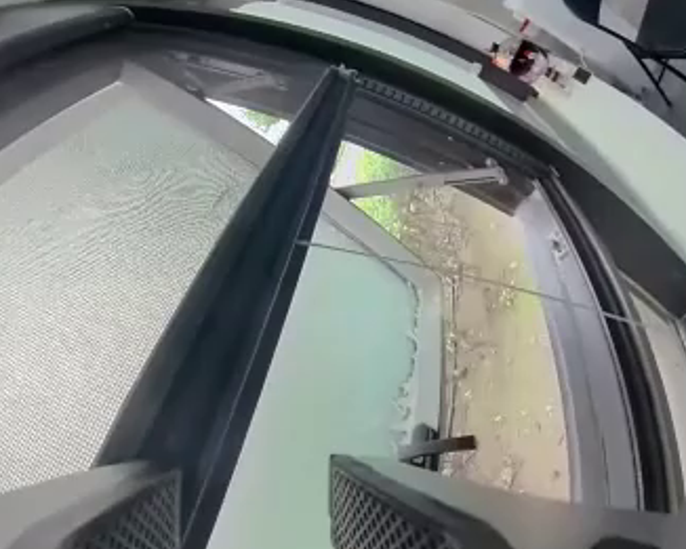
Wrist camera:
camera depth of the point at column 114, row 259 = 308 mm
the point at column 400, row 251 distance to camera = 678 mm
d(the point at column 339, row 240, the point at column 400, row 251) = 137 mm
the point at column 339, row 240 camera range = 626 mm
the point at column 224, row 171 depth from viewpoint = 508 mm
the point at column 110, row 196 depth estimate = 340 mm
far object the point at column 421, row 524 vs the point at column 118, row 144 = the point at column 118, row 144
